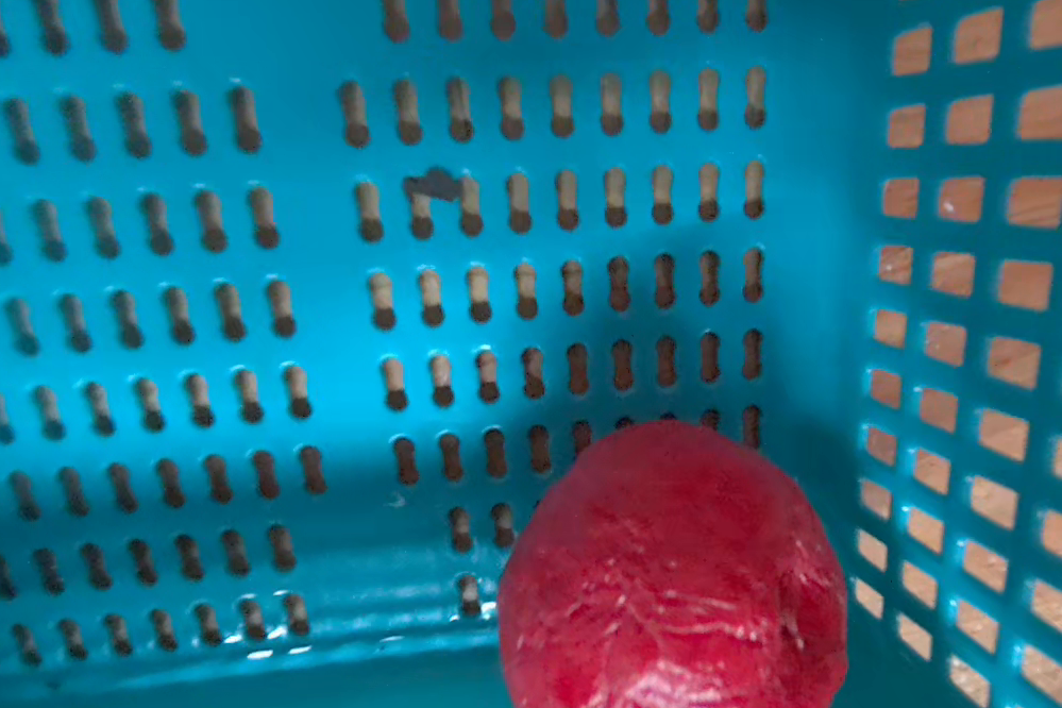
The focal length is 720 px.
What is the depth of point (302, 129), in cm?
12.6
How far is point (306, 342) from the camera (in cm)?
13.7
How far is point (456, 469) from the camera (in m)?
0.151
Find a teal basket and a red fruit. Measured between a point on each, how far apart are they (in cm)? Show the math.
Teal basket: pixel (13, 208), depth ≈ 12.4 cm
Red fruit: pixel (670, 612), depth ≈ 10.4 cm
Difference in the image plane ≈ 12.8 cm
Depth difference = 12.4 - 10.4 = 2.0 cm
Straight-line distance = √(difference in the image plane² + depth difference²) = √(12.8² + 2.0²) = 13.0 cm
